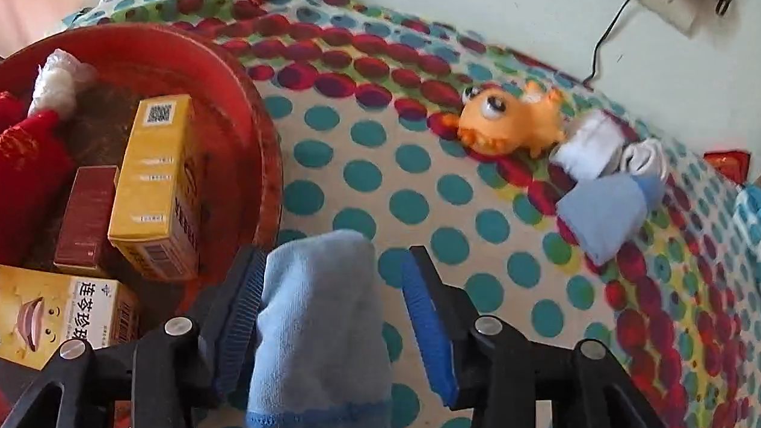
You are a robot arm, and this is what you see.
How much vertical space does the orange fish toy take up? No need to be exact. Approximately 0.05m
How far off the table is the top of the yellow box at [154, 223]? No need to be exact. Approximately 0.05m
